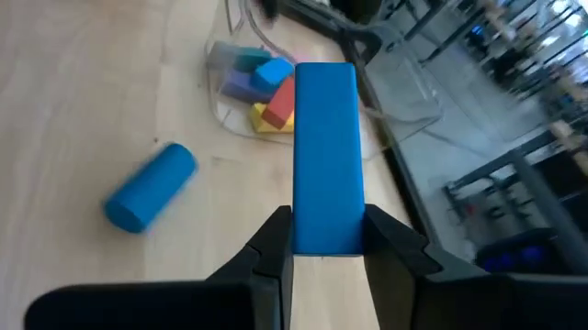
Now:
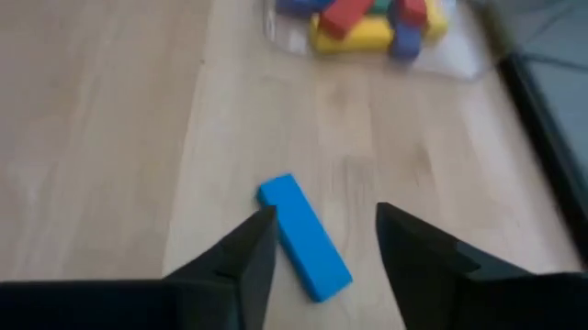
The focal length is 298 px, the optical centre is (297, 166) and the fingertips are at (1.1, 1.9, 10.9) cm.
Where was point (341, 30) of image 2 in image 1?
[281, 121]
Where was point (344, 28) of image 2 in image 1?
[283, 120]
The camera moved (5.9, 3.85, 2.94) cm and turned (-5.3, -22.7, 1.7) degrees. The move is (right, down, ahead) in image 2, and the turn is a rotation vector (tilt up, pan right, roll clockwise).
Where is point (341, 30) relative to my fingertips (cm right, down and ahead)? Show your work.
Same point in image 1: (281, 121)
Lens distortion: small
Without the rotation = (281, 121) rotated by (5.3, 22.7, -1.7) degrees = (402, 87)
Shift in x = 402 − 341 = 61 px
Pixels from centre = 402 − 297 = 105 px
Depth = (focal length × move right − pixels from centre × move ahead) / shift = (298 × 5.9 − 105 × 2.94) / 61 = (1758.2 − 308.7) / 61 = 1449.5 / 61 = 23.8 cm
Right of the camera = (x − centre x) × depth / focal length = (341 − 297) × 23.8 / 298 = 3.5 cm
Down from the camera = (y − centre y) × depth / focal length = (30 − 166) × 23.8 / 298 = -10.9 cm
From the fingertips = (right, down, depth) − fingertips = (3.5, -10.9, 23.8) − (1.1, 1.9, 10.9) = (2.4, -12.8, 12.9) cm
Between the fingers? no
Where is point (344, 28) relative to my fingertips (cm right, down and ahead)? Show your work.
Same point in image 1: (283, 120)
Lens distortion: small
Without the rotation = (283, 120) rotated by (5.3, 22.7, -1.7) degrees = (405, 86)
Shift in x = 405 − 344 = 61 px
Pixels from centre = 405 − 297 = 108 px
Depth = (focal length × move right − pixels from centre × move ahead) / shift = (298 × 5.9 − 108 × 2.94) / 61 = (1758.2 − 317.52) / 61 = 1440.68 / 61 = 23.6 cm
Right of the camera = (x − centre x) × depth / focal length = (344 − 297) × 23.6 / 298 = 3.7 cm
Down from the camera = (y − centre y) × depth / focal length = (28 − 166) × 23.6 / 298 = -10.9 cm
From the fingertips = (right, down, depth) − fingertips = (3.7, -10.9, 23.6) − (1.1, 1.9, 10.9) = (2.6, -12.8, 12.7) cm
Between the fingers? no
